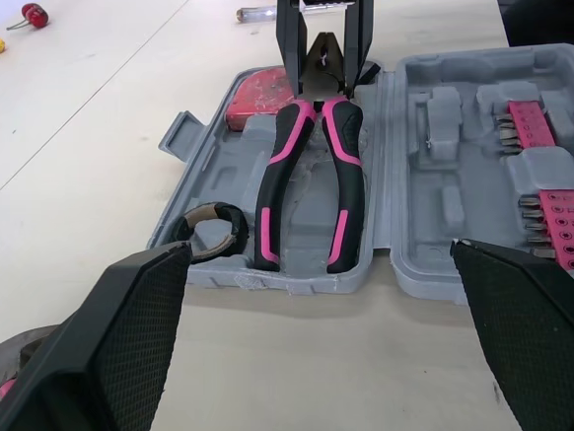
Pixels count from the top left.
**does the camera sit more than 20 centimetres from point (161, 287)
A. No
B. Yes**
A

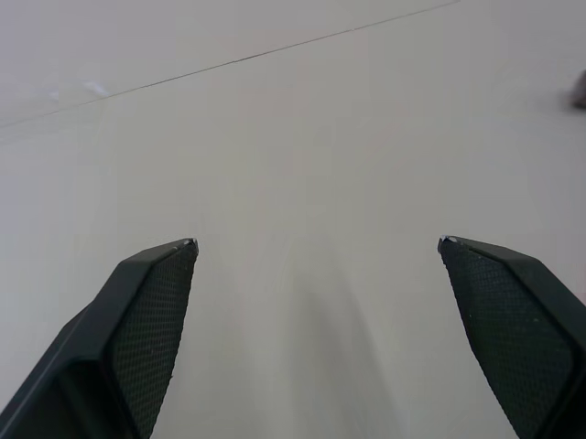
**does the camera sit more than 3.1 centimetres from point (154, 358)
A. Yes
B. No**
A

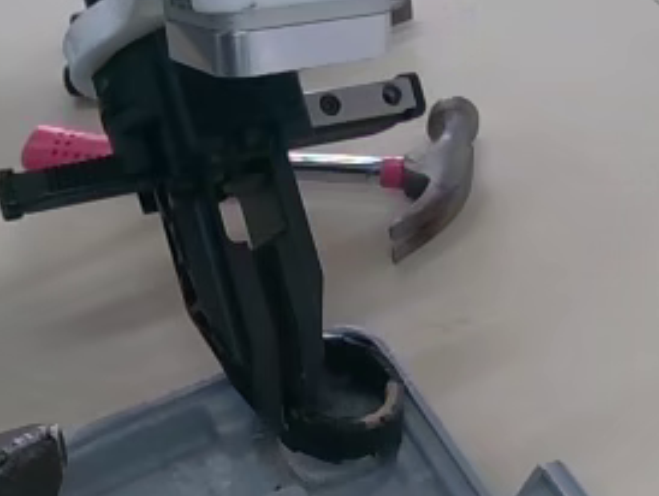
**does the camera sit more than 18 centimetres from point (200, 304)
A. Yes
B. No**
A

